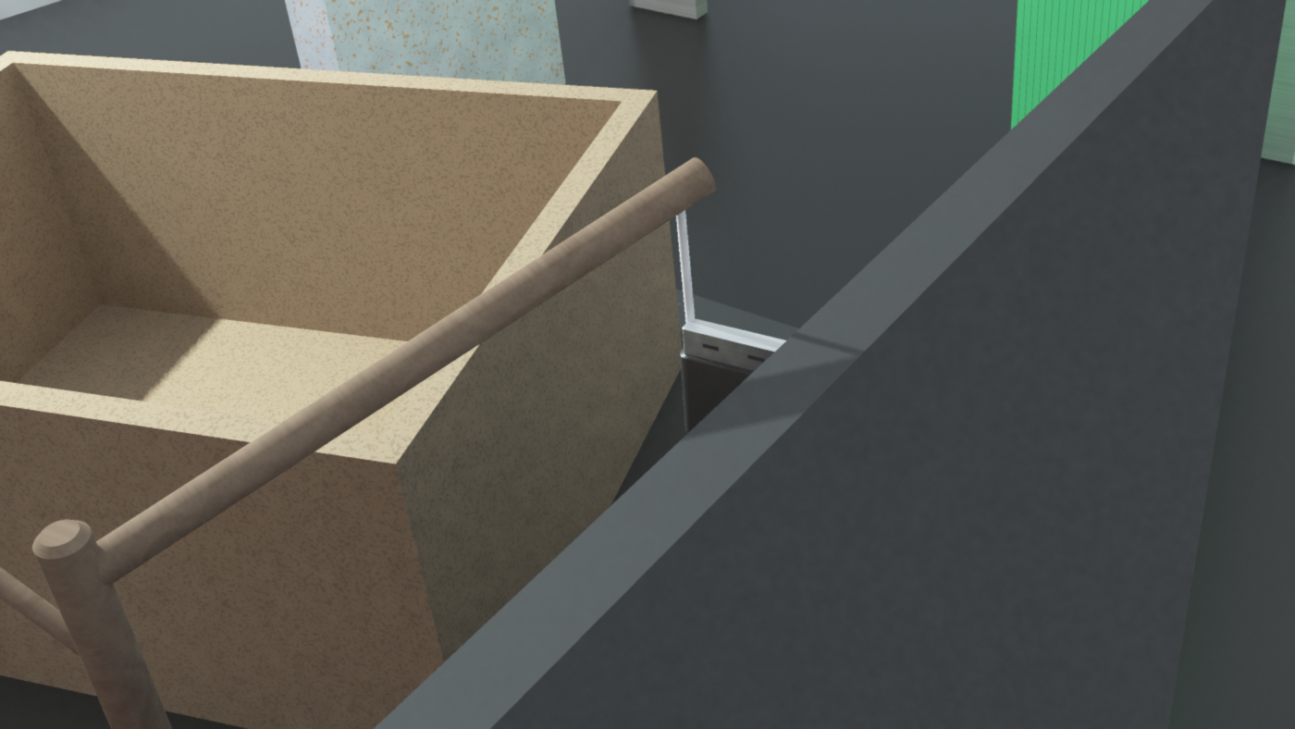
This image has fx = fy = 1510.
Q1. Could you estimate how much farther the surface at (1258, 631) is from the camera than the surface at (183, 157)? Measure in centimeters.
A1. 70.4cm

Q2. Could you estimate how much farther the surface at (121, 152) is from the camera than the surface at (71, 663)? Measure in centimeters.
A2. 20.1cm

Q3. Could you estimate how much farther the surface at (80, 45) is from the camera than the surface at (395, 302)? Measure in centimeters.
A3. 229.8cm

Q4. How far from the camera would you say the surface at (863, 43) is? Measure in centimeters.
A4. 283.9cm

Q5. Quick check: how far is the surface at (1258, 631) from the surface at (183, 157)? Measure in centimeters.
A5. 121.2cm

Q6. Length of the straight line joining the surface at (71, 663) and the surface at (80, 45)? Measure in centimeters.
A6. 278.7cm

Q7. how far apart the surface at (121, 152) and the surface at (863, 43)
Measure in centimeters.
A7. 213.5cm

